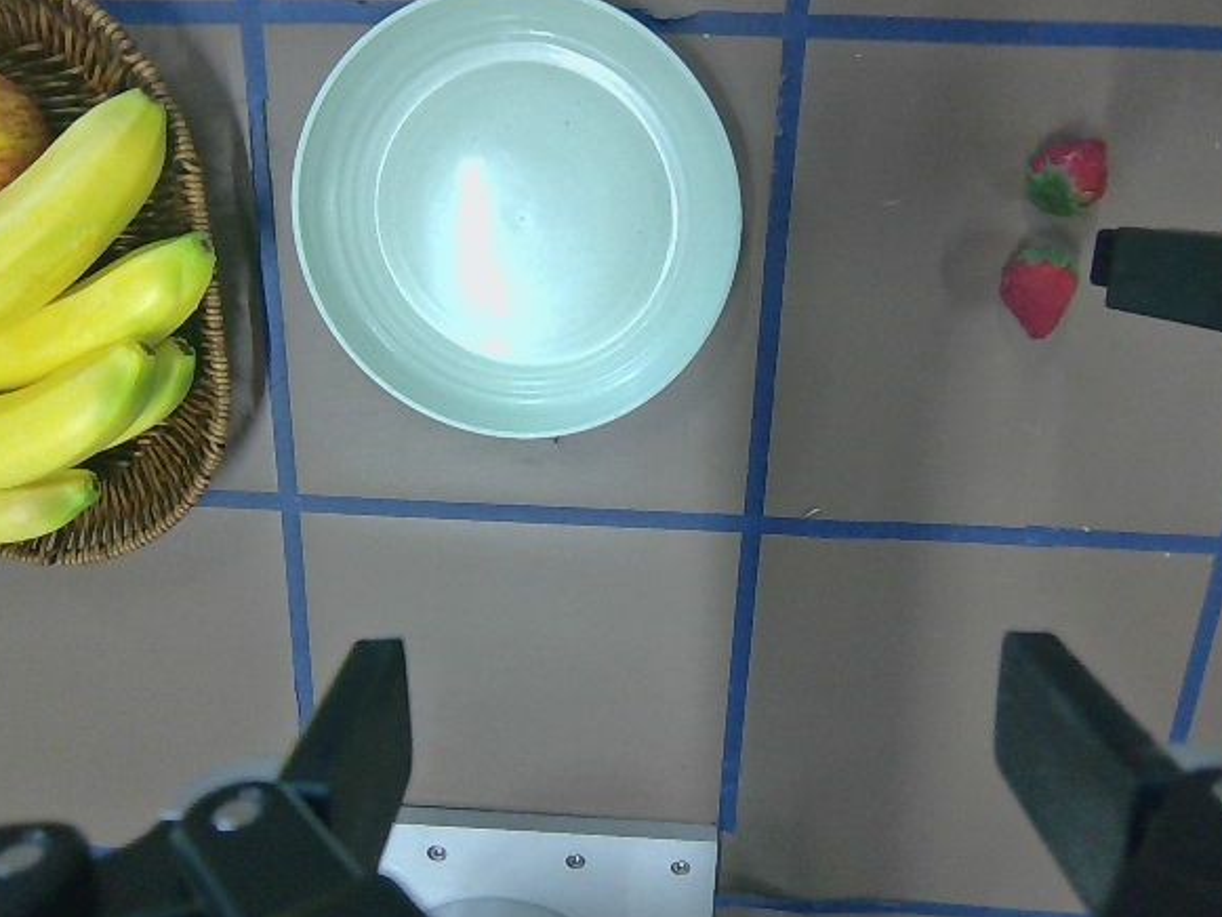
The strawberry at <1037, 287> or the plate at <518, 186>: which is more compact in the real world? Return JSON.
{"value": "strawberry"}

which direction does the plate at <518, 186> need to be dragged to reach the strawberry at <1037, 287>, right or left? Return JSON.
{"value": "right"}

